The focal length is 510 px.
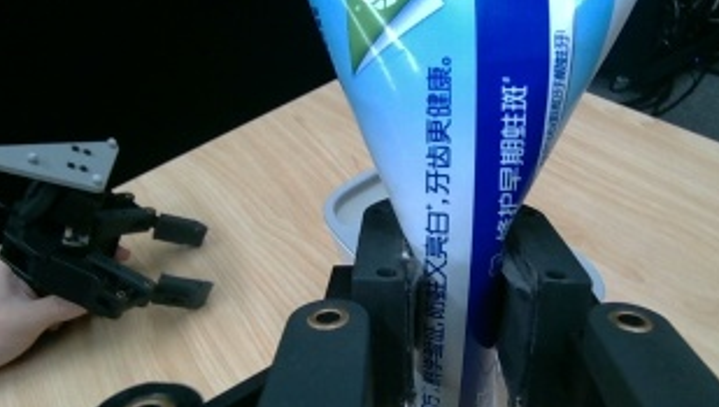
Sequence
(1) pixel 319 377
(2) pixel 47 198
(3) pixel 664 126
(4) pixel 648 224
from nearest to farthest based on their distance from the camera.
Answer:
(1) pixel 319 377, (2) pixel 47 198, (4) pixel 648 224, (3) pixel 664 126

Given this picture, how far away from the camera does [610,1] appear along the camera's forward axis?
0.069m

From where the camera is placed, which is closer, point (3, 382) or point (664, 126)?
point (3, 382)

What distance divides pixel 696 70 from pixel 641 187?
1.562 m

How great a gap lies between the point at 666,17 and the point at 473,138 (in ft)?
5.831

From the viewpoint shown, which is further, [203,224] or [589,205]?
[203,224]

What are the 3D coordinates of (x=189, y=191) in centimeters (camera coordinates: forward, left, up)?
(52.2, 16.8, 1.1)

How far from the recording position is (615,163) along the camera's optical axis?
0.426 meters

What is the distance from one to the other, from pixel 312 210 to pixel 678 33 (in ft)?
5.199

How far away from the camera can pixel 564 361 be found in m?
0.075

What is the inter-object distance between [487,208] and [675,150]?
1.425 ft

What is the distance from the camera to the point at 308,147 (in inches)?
21.24

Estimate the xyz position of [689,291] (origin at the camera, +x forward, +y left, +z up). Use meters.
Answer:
(0.316, -0.222, -0.059)

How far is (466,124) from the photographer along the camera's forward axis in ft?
0.242

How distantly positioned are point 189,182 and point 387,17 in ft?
1.622

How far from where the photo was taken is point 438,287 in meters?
0.086

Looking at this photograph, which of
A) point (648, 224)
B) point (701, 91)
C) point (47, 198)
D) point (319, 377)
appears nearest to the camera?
point (319, 377)

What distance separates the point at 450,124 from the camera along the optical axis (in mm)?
74

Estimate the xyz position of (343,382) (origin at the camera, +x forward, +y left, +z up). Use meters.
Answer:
(0.060, 0.002, -0.021)

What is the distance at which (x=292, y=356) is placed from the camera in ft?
0.214

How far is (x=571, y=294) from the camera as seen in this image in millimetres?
72

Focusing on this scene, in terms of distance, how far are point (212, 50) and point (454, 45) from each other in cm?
81.9
